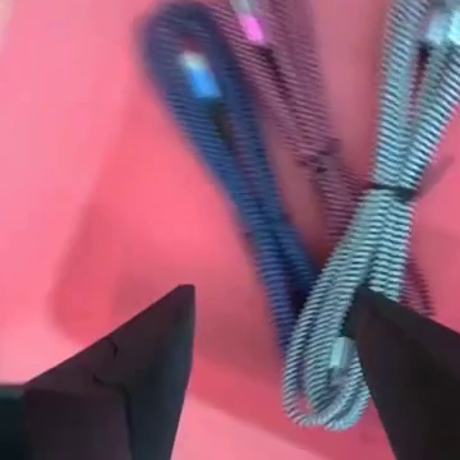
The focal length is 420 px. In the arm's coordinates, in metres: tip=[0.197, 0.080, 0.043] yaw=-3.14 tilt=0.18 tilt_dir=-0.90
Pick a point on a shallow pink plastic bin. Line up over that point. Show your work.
Shallow pink plastic bin: pixel (88, 217)
Spot straight below the gripper: (277, 256)
Offset right in the image ≈ -0.078 m
Offset up in the image ≈ 0.010 m
Image right, in the arm's axes = (cos(yaw), sin(yaw)) = (cos(-3.14), sin(-3.14)) = (-1.000, -0.002)
Image up, in the arm's axes = (-sin(yaw), cos(yaw)) = (0.002, -1.000)
Move = offset right · image right + offset up · image up = -0.078 · (-1.000, -0.002) + 0.010 · (0.002, -1.000) = (0.078, -0.010) m
New position = tip + move = (0.197, 0.080) + (0.078, -0.010) = (0.275, 0.070) m
Distance to move = √(0.078² + (-0.010)²) = 0.079 m
Lined up before the move (within 0.02 m)? 0.079 ≥ 0.02, so no
